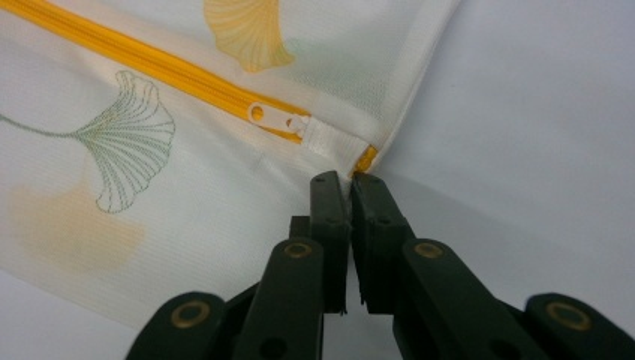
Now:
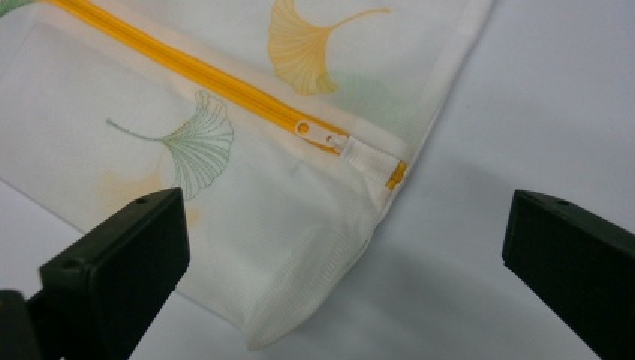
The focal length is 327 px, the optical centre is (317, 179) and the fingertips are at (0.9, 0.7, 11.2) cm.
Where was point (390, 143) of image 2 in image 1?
[359, 123]
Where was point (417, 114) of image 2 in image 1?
[391, 86]
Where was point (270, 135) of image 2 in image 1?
[216, 123]
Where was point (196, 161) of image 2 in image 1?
[125, 157]
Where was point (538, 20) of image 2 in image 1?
out of view
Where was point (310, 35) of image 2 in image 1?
out of view
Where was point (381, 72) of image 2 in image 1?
[347, 36]
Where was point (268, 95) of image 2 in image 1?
[210, 72]
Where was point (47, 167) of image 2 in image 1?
out of view
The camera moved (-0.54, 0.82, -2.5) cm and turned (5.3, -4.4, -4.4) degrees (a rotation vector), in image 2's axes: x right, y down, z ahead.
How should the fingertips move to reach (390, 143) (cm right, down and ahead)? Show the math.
Same point in image 1: (359, 123)
Lens distortion: small
Without the rotation = (359, 123) rotated by (-5.3, 4.4, 4.4) degrees = (387, 158)
Shift in y = 158 − 143 = 15 px
Pixels from centre = 158 − 179 = -21 px
Depth = (focal length × move down − pixels from centre × move ahead) / shift = (327 × 0.82 − (-21) × (-2.5)) / 15 = (268.14 − 52.5) / 15 = 215.64 / 15 = 14.4 cm
Right of the camera = (x − centre x) × depth / focal length = (390 − 317) × 14.4 / 327 = 3.2 cm
Down from the camera = (y − centre y) × depth / focal length = (143 − 179) × 14.4 / 327 = -1.6 cm
Offset = (right, down, depth) − fingertips = (3.2, -1.6, 14.4) − (0.9, 0.7, 11.2) = (2.3, -2.3, 3.2) cm
Between the fingers? no
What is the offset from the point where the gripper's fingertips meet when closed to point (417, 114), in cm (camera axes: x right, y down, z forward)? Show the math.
Same point in image 1: (391, 86)
Lens distortion: small
Without the rotation = (391, 86) rotated by (-5.3, 4.4, 4.4) degrees = (422, 123)
Shift in y = 123 − 114 = 9 px, too small to triangulate
Depth by eye ≈ 15.1 cm
Right of the camera = (x − centre x) × depth / focal length = (417 − 317) × 15.1 / 327 = 4.6 cm
Down from the camera = (y − centre y) × depth / focal length = (114 − 179) × 15.1 / 327 = -3.0 cm
Offset = (right, down, depth) − fingertips = (4.6, -3.0, 15.1) − (0.9, 0.7, 11.2) = (3.7, -3.7, 3.9) cm
Between the fingers? no
